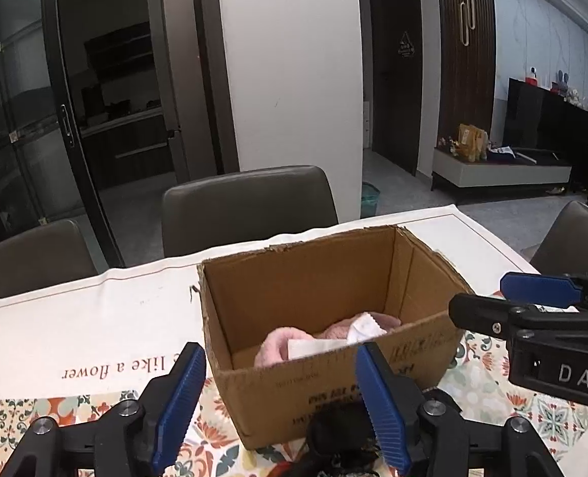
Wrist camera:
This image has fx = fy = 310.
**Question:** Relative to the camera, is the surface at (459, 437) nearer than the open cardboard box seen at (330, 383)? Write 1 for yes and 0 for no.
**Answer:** 1

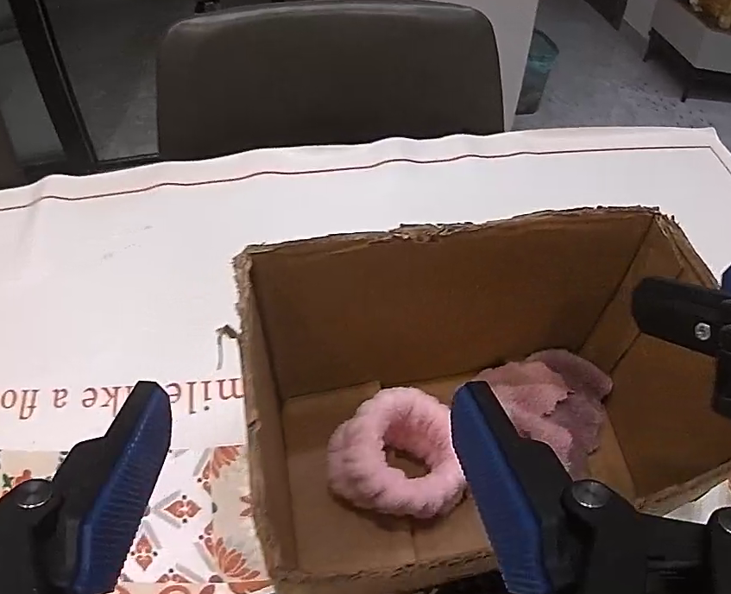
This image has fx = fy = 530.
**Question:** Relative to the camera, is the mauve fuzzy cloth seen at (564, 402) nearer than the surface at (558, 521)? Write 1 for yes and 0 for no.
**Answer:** 0

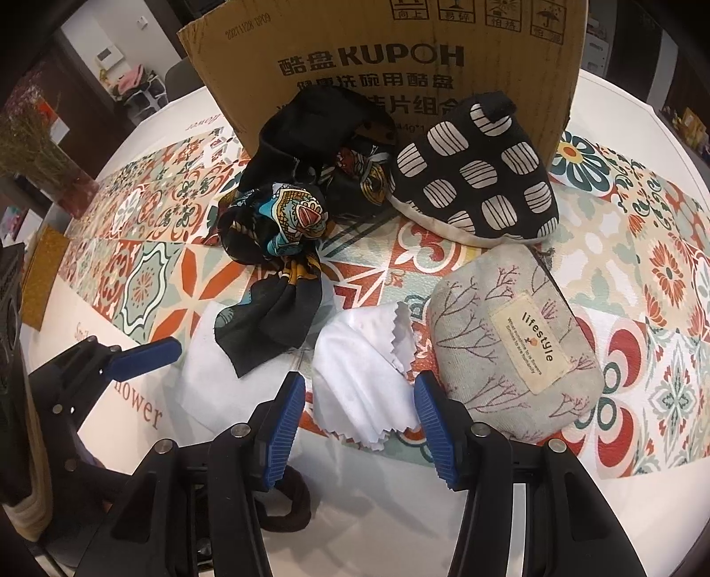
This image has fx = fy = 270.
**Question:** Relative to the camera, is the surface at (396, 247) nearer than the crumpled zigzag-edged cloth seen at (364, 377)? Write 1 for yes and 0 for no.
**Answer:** 0

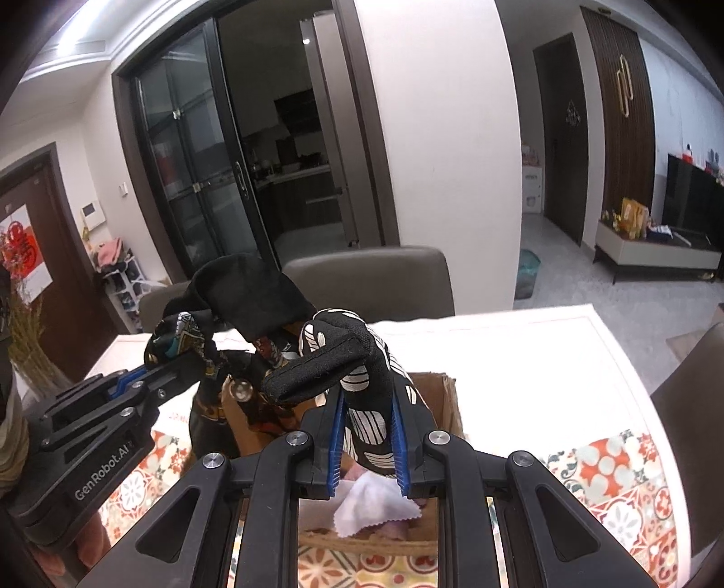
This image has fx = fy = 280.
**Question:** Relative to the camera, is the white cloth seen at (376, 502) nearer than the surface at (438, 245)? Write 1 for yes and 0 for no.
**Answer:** 1

